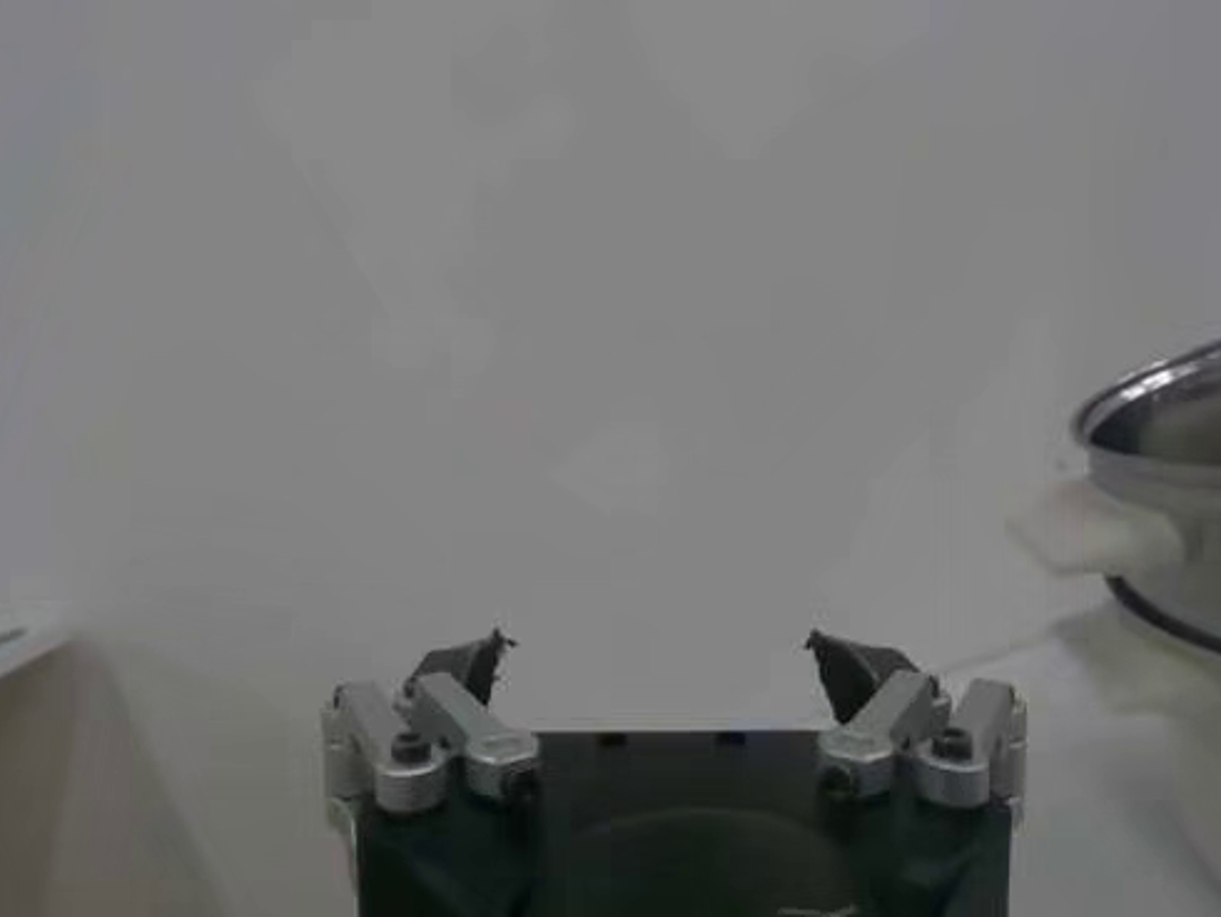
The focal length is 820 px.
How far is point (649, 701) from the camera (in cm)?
65.0
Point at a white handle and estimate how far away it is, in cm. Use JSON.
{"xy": [1085, 534], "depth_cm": 33.6}
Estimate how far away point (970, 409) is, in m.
0.607
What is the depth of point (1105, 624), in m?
0.377
